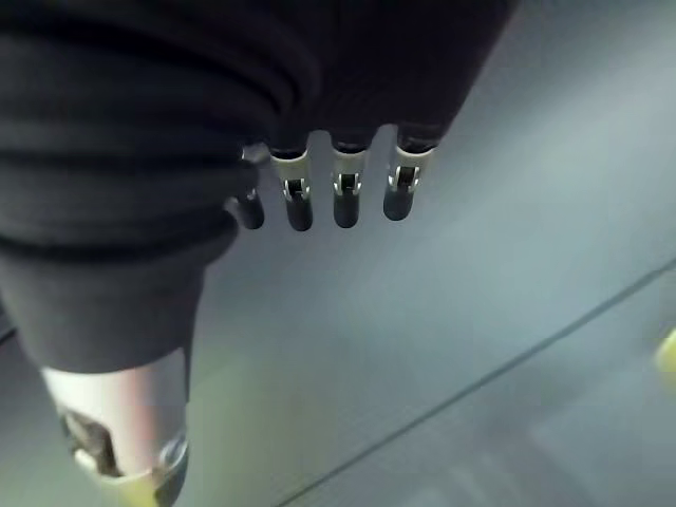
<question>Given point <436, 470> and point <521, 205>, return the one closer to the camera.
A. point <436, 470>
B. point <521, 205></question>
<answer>A</answer>
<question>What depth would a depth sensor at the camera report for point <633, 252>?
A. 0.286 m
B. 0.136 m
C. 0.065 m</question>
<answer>A</answer>
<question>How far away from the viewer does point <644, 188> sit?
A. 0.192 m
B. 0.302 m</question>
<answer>B</answer>
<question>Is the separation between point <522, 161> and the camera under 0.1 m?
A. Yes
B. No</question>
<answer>B</answer>
